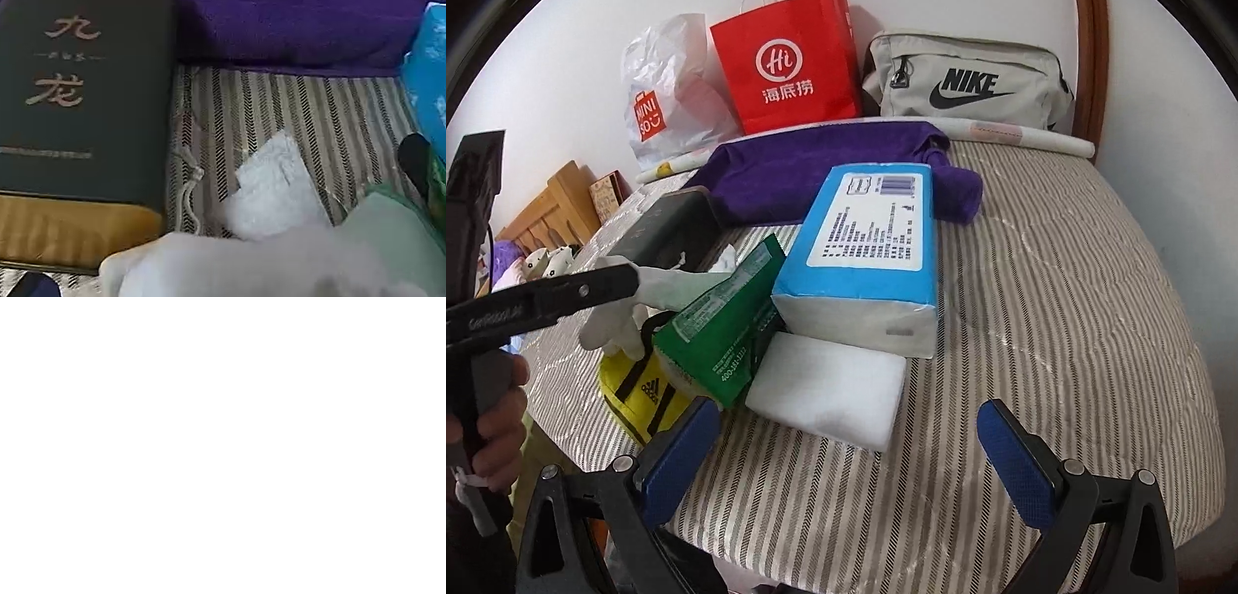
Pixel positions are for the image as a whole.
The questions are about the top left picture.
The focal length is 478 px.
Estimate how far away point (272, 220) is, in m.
0.197
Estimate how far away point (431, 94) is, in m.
0.245
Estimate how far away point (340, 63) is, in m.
0.267
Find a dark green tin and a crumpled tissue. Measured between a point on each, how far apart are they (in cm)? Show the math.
Dark green tin: at (66, 110), depth ≈ 14.6 cm
Crumpled tissue: at (275, 187), depth ≈ 20.4 cm
Gap across the image ≈ 7.6 cm
Depth gap = 20.4 - 14.6 = 5.8 cm
Total distance = sqrt(gap across the image^2 + depth gap^2) = sqrt(7.6^2 + 5.8^2) = 9.6 cm
